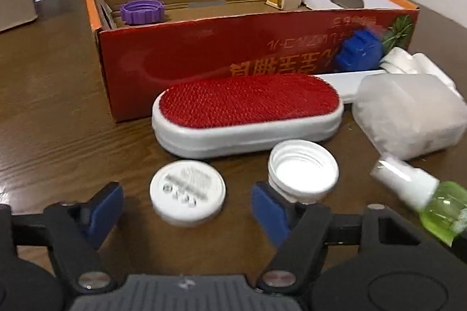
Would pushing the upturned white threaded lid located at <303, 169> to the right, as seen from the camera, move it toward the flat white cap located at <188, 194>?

no

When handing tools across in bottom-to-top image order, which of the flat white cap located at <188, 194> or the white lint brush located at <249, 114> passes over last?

the white lint brush

